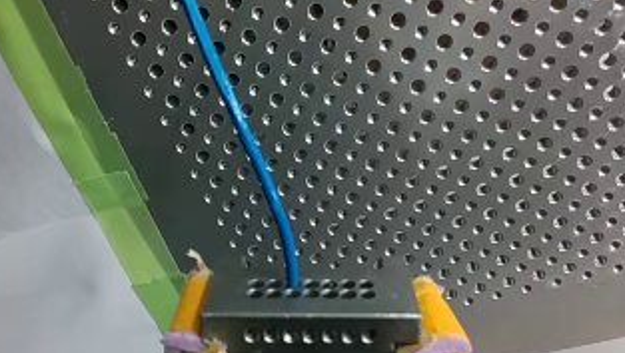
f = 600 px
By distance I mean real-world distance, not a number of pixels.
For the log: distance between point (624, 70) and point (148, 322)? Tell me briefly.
Between point (624, 70) and point (148, 322), the distance is 36.7 cm.
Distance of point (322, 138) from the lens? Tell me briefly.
The image puts point (322, 138) at a depth of 37.0 cm.
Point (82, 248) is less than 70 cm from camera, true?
yes
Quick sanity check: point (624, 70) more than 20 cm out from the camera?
yes
